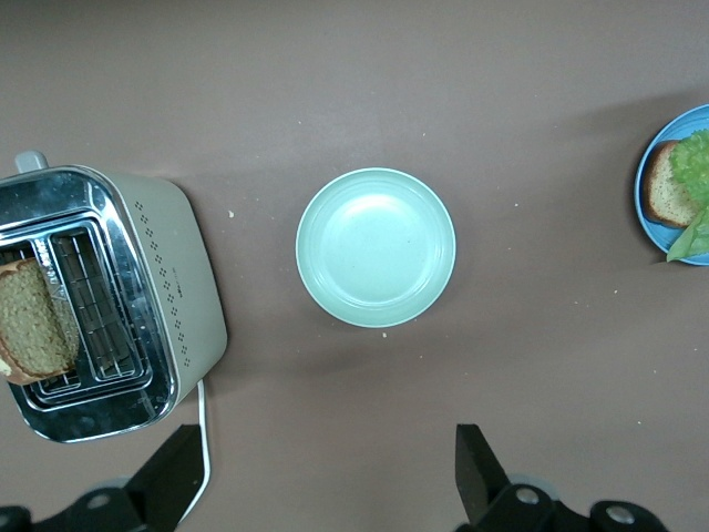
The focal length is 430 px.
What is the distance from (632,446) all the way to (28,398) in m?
0.727

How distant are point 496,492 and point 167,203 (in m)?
0.450

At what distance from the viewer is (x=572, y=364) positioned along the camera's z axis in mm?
579

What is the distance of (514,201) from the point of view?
0.548 m

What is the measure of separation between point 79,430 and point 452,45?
578 millimetres

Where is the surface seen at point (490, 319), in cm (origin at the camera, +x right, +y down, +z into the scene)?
(17.6, 6.5, 57.0)

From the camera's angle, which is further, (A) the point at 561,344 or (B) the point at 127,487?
(A) the point at 561,344

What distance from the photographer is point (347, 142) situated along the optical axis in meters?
0.536

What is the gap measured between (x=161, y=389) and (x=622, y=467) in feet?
2.017

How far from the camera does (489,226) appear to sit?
55.2cm

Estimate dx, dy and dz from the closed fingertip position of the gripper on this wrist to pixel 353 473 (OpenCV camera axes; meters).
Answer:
(0.005, 0.222, 0.435)

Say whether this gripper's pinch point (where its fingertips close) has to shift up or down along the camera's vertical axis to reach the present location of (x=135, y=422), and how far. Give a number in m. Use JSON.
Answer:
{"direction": "down", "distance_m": 0.078}

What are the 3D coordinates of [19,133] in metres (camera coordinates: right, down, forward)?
(-0.423, -0.171, 0.532)

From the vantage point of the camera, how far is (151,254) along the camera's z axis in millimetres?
395

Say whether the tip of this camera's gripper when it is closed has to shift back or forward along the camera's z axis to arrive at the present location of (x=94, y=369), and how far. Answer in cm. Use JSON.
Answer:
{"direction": "forward", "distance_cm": 22.2}

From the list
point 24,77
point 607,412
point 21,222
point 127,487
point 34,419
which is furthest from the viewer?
point 607,412

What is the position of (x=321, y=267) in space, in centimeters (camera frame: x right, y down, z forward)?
(-4.6, -0.4, 54.9)

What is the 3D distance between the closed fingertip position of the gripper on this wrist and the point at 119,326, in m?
0.299

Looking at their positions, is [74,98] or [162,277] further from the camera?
[74,98]

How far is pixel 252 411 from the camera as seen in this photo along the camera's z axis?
0.585 meters

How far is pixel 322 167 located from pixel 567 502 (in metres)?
0.579

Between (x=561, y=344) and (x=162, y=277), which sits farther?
(x=561, y=344)

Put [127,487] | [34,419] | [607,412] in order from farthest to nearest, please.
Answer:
[607,412], [34,419], [127,487]

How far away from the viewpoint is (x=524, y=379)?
0.582 m

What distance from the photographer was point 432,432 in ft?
1.940

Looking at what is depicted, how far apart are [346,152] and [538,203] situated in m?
0.255

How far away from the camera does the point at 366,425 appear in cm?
58.9
